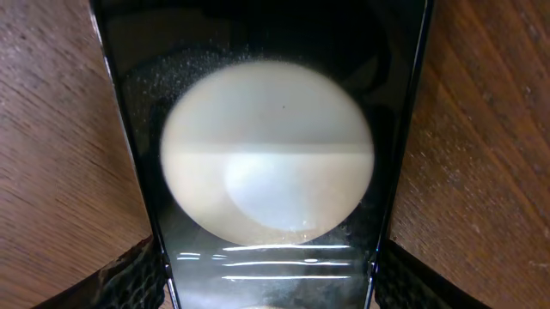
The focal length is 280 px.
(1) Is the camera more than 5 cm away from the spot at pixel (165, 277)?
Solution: yes
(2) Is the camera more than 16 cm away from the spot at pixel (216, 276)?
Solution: no
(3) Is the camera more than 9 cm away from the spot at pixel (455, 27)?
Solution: no
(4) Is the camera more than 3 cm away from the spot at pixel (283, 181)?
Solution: yes
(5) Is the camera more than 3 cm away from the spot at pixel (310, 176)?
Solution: yes
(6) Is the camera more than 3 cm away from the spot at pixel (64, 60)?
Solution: yes
